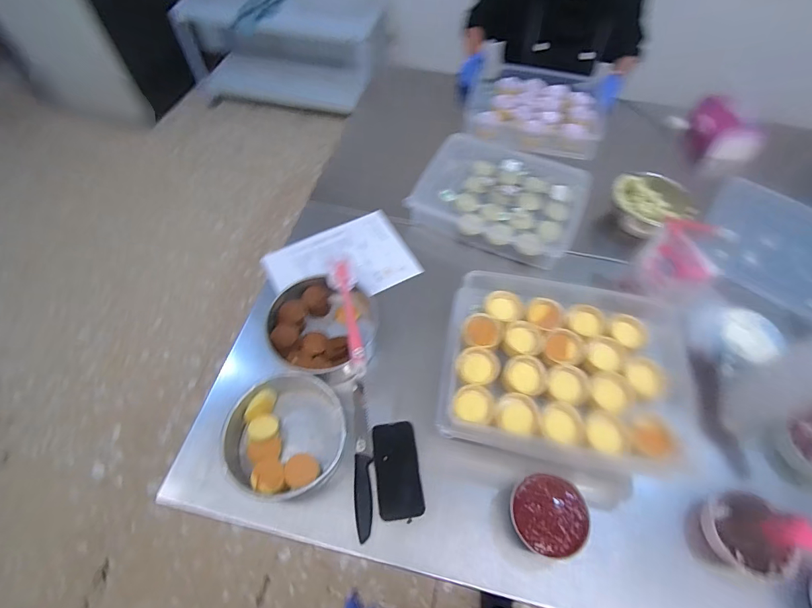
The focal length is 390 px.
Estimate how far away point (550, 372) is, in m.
0.628
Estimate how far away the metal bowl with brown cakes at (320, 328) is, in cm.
75.5
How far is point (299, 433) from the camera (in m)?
0.607
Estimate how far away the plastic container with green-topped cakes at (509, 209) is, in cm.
93.0
